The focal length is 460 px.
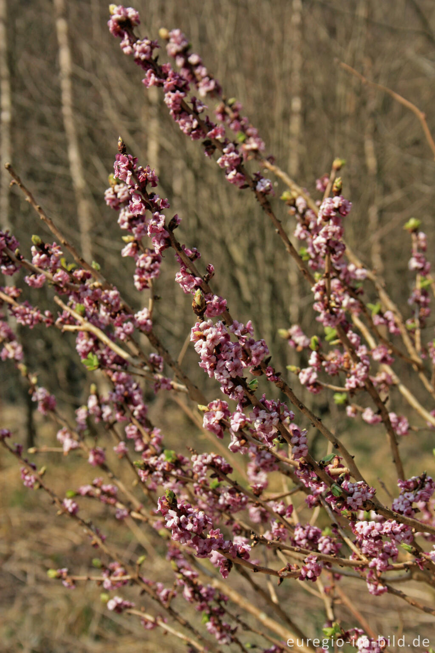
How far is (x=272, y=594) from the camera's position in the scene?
6.67 feet

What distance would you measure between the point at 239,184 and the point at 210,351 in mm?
1048

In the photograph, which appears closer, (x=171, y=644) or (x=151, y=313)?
(x=151, y=313)

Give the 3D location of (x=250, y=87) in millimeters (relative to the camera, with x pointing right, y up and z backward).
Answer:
(507, 3628, -7062)

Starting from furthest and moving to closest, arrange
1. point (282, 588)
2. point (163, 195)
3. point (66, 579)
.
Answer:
1. point (163, 195)
2. point (282, 588)
3. point (66, 579)

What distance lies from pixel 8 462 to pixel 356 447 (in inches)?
277

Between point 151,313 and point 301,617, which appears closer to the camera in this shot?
point 151,313

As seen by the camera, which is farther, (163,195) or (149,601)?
(163,195)

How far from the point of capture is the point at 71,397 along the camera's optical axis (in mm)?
8250

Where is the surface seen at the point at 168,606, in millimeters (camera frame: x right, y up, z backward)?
(-212, -1213, -2010)

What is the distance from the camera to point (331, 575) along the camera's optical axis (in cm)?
208

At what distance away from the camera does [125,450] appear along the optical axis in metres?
2.11

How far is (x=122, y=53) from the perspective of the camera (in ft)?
25.4

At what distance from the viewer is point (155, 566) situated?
227 inches

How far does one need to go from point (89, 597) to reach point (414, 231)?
16.8 ft

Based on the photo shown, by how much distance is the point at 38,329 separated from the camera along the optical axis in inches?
383

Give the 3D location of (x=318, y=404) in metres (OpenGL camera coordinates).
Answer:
(1.55, -1.19, -7.12)

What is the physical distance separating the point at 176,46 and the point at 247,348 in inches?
57.5

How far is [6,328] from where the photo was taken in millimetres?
2193

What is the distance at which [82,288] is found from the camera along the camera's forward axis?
177 centimetres

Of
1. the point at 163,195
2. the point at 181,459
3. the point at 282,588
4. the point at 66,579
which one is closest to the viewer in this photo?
the point at 181,459

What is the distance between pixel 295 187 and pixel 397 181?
385 inches

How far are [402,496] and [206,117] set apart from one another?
5.07ft
